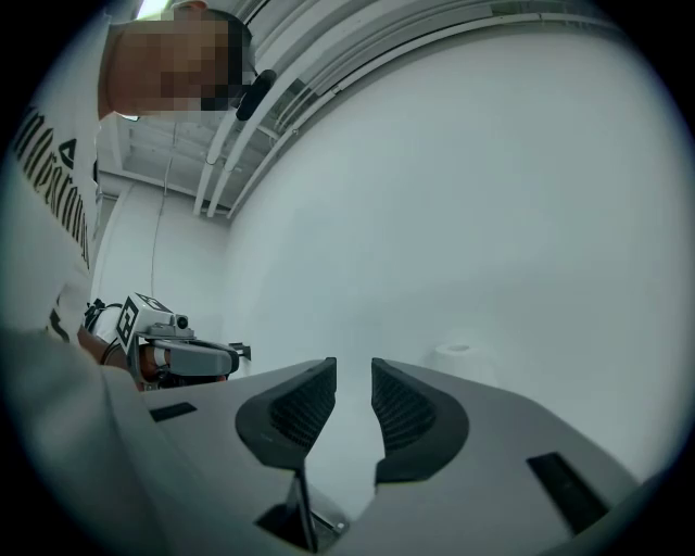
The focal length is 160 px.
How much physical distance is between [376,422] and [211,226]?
8.203 ft

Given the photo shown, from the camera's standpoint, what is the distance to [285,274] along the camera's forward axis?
717 mm

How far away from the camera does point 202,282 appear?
4.885ft

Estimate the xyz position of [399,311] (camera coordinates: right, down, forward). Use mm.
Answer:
(115, 82, 372)

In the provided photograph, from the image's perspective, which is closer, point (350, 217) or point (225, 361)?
point (225, 361)

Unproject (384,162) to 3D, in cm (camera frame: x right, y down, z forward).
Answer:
(11.3, -37.2, 46.7)

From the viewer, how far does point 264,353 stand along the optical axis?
2.483ft

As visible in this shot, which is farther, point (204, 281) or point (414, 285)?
point (204, 281)

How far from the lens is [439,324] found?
1.020 ft

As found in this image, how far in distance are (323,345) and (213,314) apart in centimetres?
175.1

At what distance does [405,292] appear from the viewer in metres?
0.370

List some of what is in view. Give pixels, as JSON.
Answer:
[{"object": "roll", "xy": [458, 361]}]

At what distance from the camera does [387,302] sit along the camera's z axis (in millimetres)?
394

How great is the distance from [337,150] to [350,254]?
534 millimetres

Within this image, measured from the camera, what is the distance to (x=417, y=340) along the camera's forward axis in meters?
0.332

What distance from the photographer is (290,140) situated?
1022mm

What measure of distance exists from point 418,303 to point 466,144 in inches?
17.21

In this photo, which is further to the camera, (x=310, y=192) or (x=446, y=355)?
(x=310, y=192)
